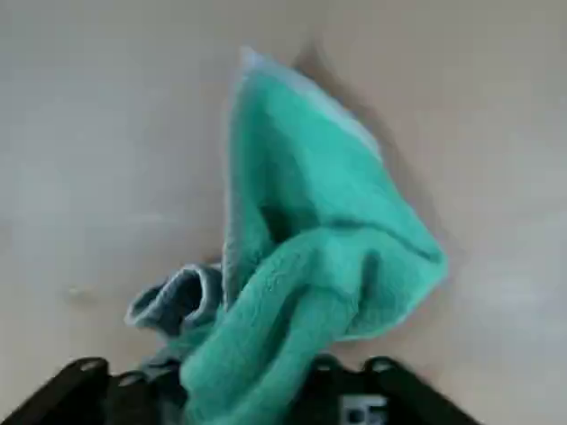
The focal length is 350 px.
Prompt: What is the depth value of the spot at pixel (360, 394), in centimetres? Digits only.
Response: 9.4

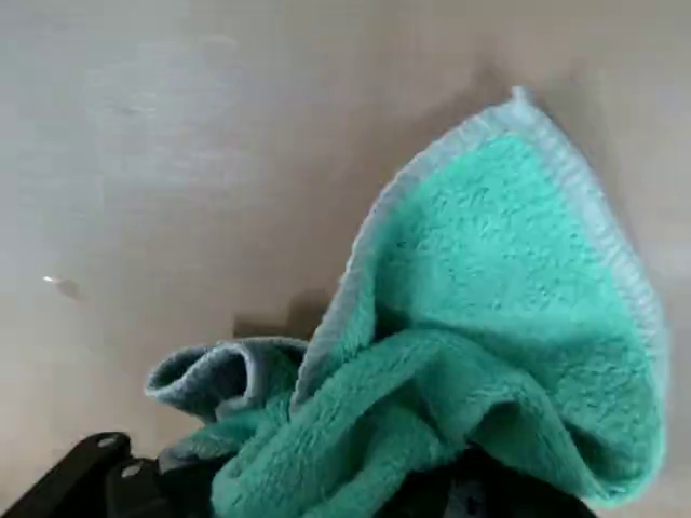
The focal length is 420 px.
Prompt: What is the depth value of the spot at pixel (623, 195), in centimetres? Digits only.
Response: 7.6

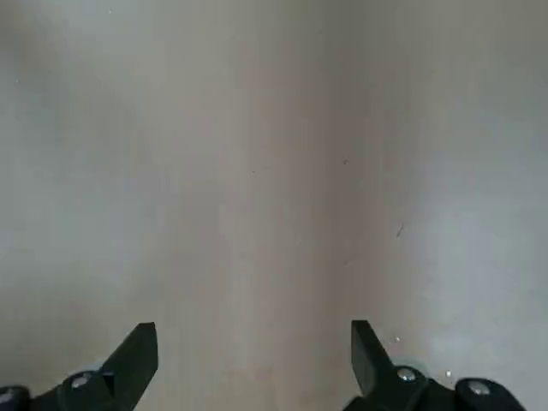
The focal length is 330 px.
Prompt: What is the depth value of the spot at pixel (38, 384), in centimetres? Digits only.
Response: 40.2

